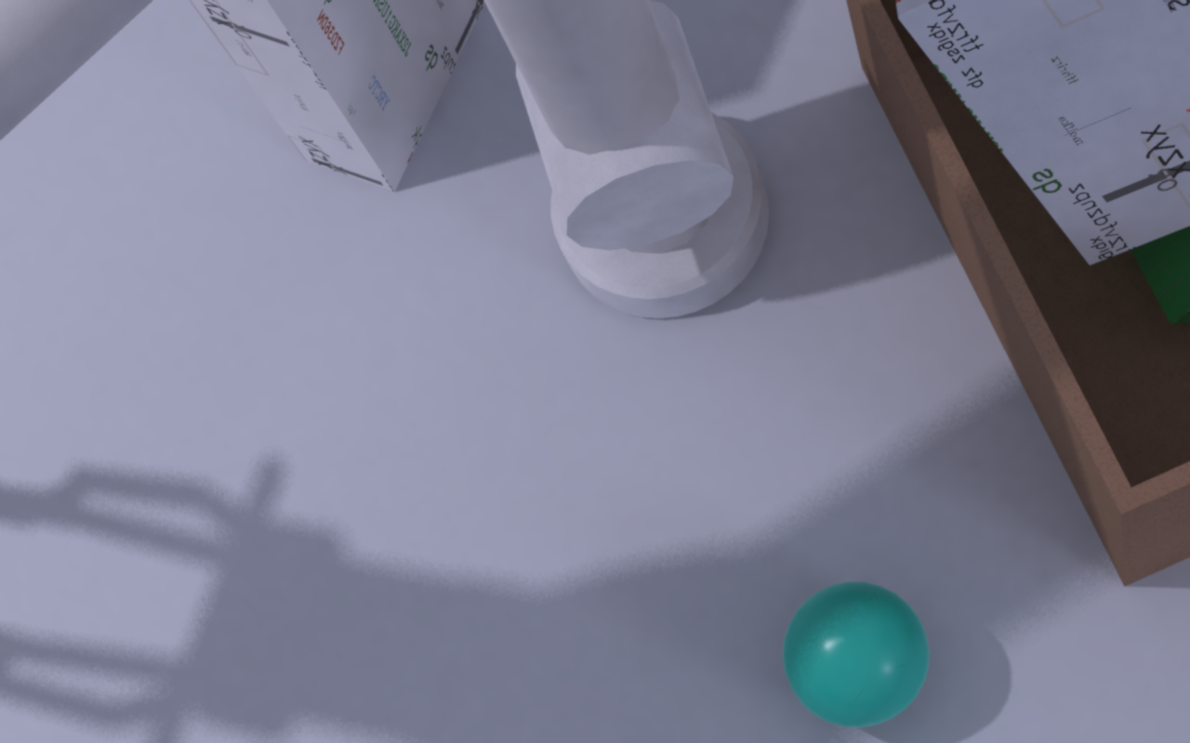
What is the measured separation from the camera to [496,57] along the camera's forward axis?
1.42 m

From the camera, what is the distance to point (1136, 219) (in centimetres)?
120.2

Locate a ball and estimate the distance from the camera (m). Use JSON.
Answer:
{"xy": [855, 654], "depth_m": 1.205}

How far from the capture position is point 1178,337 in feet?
4.23

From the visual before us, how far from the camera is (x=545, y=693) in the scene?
4.250ft

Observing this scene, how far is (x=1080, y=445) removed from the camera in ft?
3.87

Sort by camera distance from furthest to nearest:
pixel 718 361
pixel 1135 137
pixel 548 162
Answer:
1. pixel 718 361
2. pixel 548 162
3. pixel 1135 137

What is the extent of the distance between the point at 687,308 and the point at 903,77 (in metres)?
0.17

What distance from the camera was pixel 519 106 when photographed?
1.40 metres

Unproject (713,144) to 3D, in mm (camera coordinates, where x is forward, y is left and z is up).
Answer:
(1225, -54, 103)

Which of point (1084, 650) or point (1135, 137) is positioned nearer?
point (1135, 137)

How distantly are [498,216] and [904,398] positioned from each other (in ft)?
0.76

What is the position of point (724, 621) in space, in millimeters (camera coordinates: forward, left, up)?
(1290, -62, -120)

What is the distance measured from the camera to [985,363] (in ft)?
4.29

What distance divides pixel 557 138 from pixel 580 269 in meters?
0.12

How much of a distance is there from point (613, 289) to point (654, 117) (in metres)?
0.14

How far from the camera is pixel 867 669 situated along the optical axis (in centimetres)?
120.5

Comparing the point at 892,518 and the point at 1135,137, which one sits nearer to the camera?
the point at 1135,137
